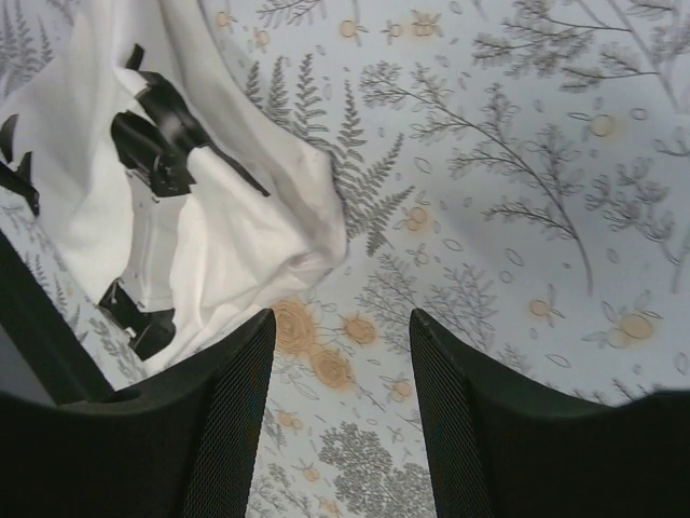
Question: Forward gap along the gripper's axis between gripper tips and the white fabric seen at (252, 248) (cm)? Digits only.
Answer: 7.8

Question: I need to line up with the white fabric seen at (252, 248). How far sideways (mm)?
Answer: left 51

